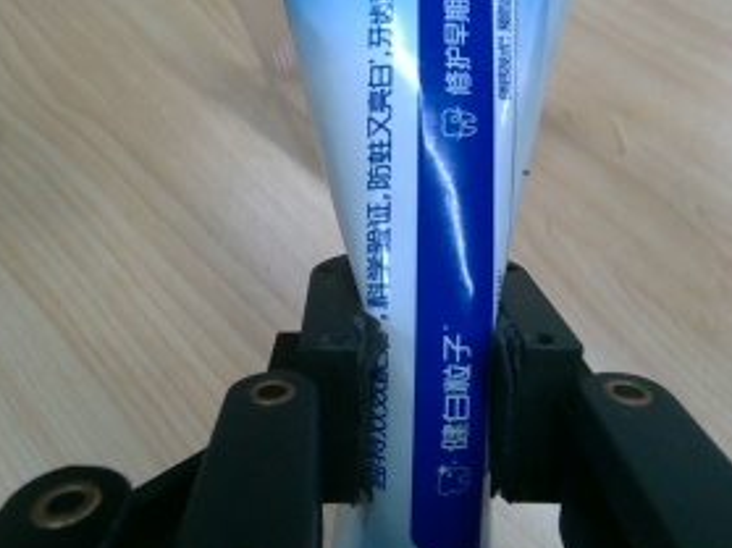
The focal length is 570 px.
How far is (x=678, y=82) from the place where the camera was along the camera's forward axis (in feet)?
0.868

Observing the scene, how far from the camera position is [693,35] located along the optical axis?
0.902 ft

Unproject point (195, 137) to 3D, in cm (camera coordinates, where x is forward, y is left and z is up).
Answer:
(27.4, 8.2, 6.6)

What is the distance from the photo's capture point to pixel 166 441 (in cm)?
21.8

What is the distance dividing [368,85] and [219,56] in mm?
243

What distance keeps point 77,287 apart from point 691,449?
0.247 metres

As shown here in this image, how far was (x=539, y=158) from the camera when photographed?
0.835 feet

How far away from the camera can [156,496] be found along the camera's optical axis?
0.064 m

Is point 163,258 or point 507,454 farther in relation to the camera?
point 163,258

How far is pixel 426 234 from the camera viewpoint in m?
0.080

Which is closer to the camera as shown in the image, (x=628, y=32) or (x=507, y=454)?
(x=507, y=454)

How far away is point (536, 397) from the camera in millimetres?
76

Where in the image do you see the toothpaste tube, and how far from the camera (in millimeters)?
(439, 200), 79 millimeters

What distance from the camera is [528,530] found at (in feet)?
0.645

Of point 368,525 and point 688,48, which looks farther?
point 688,48

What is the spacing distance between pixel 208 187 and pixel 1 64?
152mm

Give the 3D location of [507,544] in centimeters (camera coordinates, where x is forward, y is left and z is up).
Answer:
(19.6, -4.9, -9.3)
